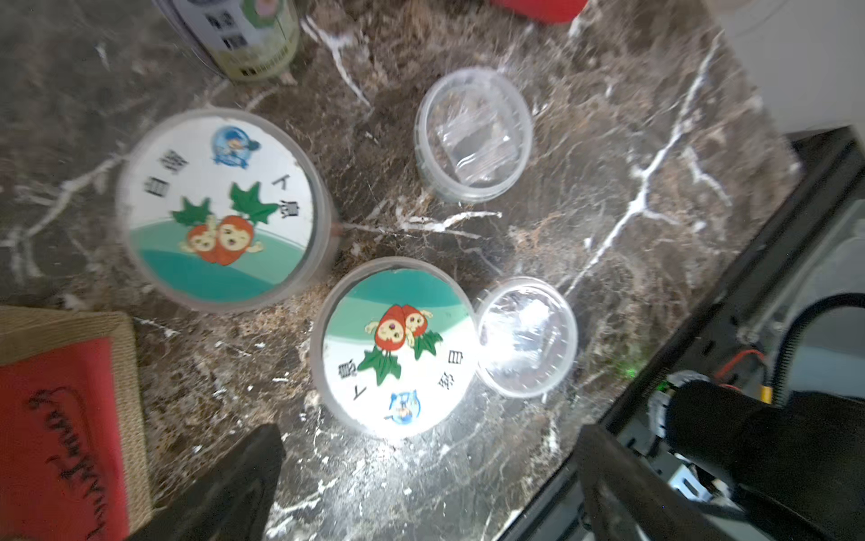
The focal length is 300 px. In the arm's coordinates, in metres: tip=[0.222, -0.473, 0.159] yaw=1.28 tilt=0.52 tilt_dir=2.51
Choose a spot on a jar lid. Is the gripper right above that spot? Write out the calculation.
Jar lid: at (394, 331)
Spot straight below the gripper: (409, 382)
Offset right in the picture: about -0.007 m
Offset up in the picture: about 0.024 m
Picture right, in the arm's axes = (cos(yaw), sin(yaw)) = (cos(1.28), sin(1.28)) = (0.287, 0.958)
Picture up, in the arm's axes = (-sin(yaw), cos(yaw)) = (-0.958, 0.287)
Move = offset right * picture right + offset up * picture up = -0.007 * (0.287, 0.958) + 0.024 * (-0.958, 0.287) = (-0.025, 0.000) m
New position = tip + move = (0.222, -0.473) + (-0.025, 0.000) = (0.197, -0.473) m
Distance to move = sqrt((-0.025)^2 + 0.000^2) = 0.025 m
Lined up (within 0.02 m)? 0.025 >= 0.02, so no
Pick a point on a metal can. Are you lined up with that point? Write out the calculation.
Metal can: at (241, 36)
Spot straight below the gripper: (409, 382)
Offset right in the picture: about -0.090 m
Offset up in the picture: about 0.179 m
Picture right, in the arm's axes = (cos(yaw), sin(yaw)) = (cos(1.28), sin(1.28)) = (0.287, 0.958)
Picture up, in the arm's axes = (-sin(yaw), cos(yaw)) = (-0.958, 0.287)
Move = offset right * picture right + offset up * picture up = -0.090 * (0.287, 0.958) + 0.179 * (-0.958, 0.287) = (-0.197, -0.035) m
New position = tip + move = (0.222, -0.473) + (-0.197, -0.035) = (0.025, -0.508) m
Distance to move = sqrt((-0.197)^2 + (-0.035)^2) = 0.200 m
Lined up (within 0.02 m)? 0.200 >= 0.02, so no
